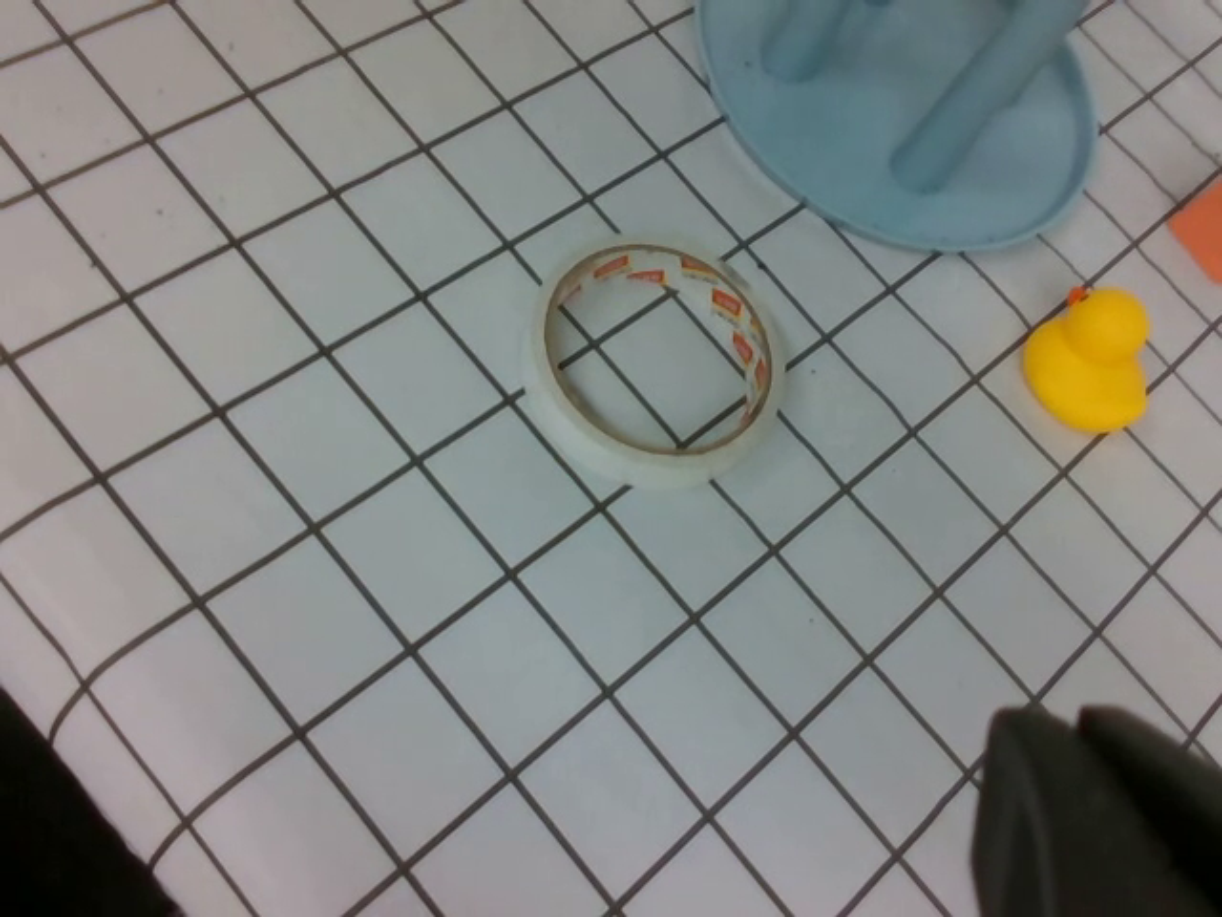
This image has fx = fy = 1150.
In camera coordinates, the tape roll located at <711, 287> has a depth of 42.3 cm.
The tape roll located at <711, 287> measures 9.1 cm across.
